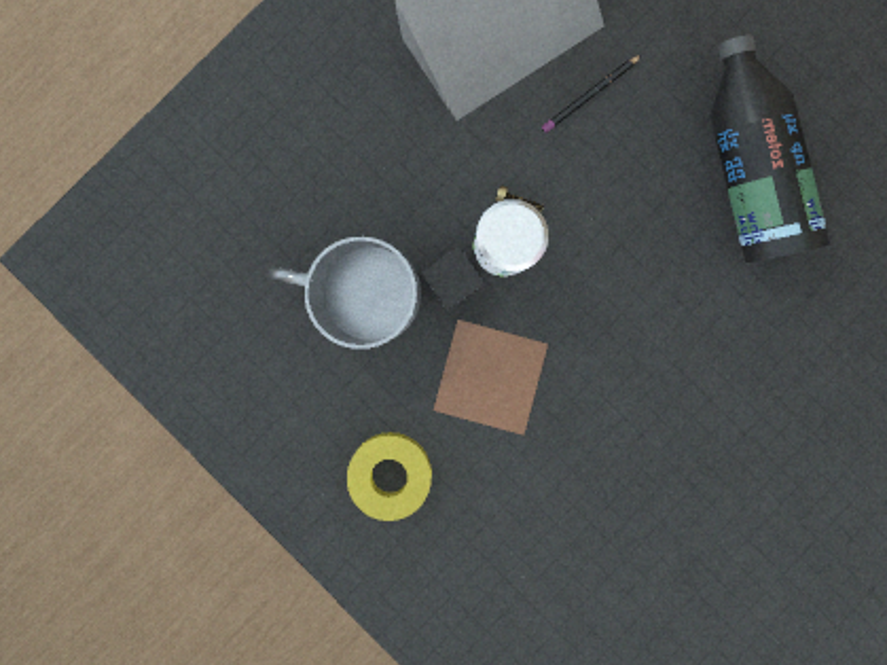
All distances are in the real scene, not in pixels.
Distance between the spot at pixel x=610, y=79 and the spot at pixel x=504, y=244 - 225 mm
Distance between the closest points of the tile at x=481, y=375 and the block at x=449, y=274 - 12 mm
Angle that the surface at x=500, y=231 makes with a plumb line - 90°
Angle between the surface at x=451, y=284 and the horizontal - 0°
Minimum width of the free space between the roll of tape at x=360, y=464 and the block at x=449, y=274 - 115 mm
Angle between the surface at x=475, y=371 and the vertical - 90°
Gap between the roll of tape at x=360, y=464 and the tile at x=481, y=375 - 31 mm
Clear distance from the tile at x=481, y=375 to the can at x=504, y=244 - 46 mm
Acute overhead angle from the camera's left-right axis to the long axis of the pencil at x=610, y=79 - 38°
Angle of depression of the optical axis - 88°
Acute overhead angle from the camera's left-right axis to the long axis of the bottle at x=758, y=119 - 77°
